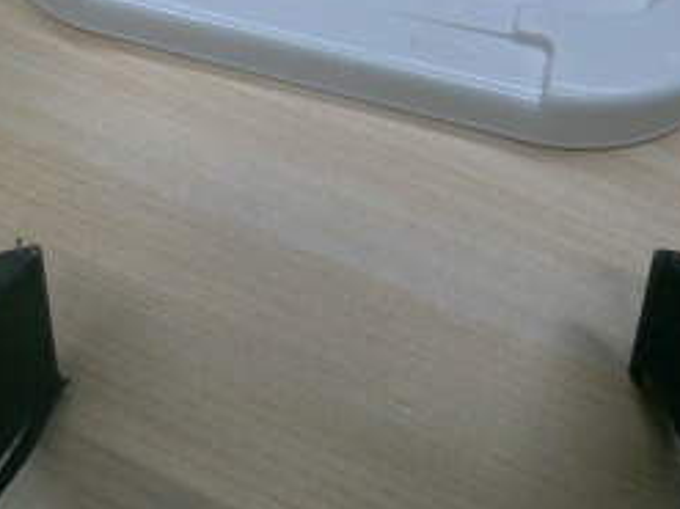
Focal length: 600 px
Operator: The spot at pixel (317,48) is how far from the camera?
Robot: I'd say 114 mm.
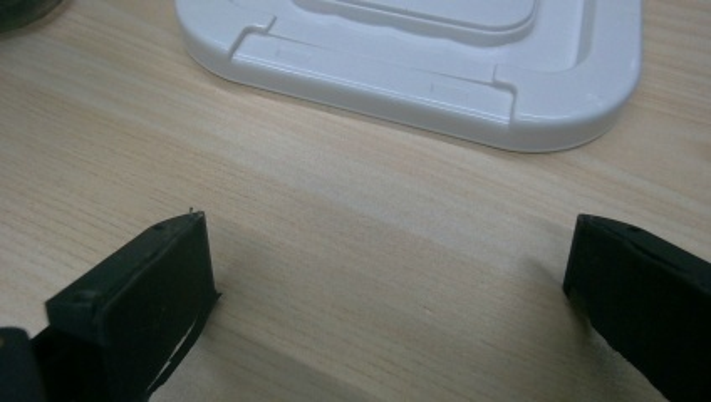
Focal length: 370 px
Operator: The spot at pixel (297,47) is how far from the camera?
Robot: I'd say 124 mm.
